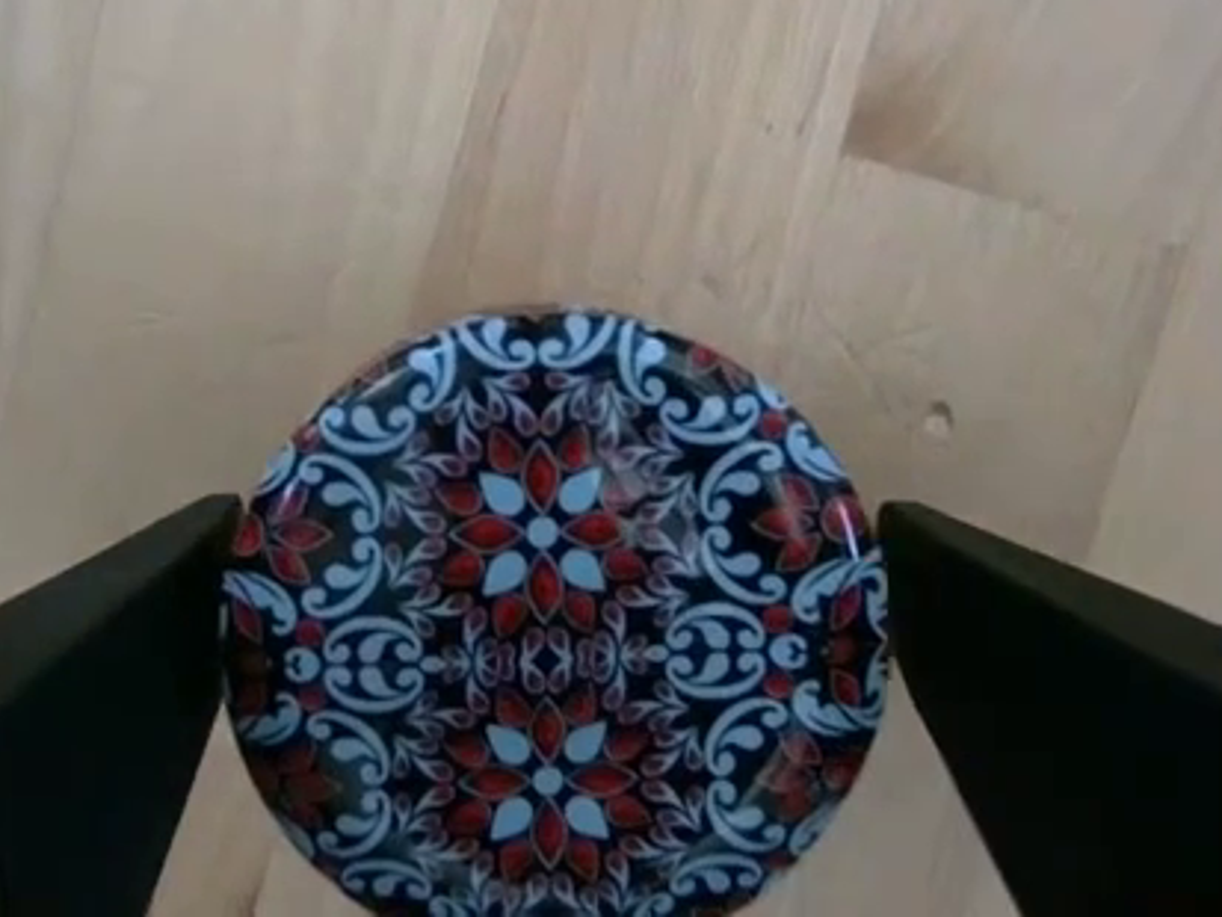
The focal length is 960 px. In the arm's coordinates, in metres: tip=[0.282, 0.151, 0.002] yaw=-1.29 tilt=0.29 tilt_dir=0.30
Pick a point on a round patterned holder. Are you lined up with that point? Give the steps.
Round patterned holder: at (554, 607)
Going straight down, the gripper lands at: (574, 547)
Gap right in the picture: about -0.004 m
Gap up in the picture: about 0.001 m
Picture right, in the arm's axes = (cos(yaw), sin(yaw)) = (cos(-1.29), sin(-1.29)) = (0.277, -0.961)
Picture up, in the arm's axes = (-sin(yaw), cos(yaw)) = (0.961, 0.277)
Move = gap right * picture right + gap up * picture up = -0.004 * (0.277, -0.961) + 0.001 * (0.961, 0.277) = (0.000, 0.004) m
New position = tip + move = (0.282, 0.151) + (0.000, 0.004) = (0.282, 0.155) m
Length of the move = sqrt(0.000^2 + 0.004^2) = 0.004 m
Lined up (within 0.02 m)? 0.004 < 0.02, so yes
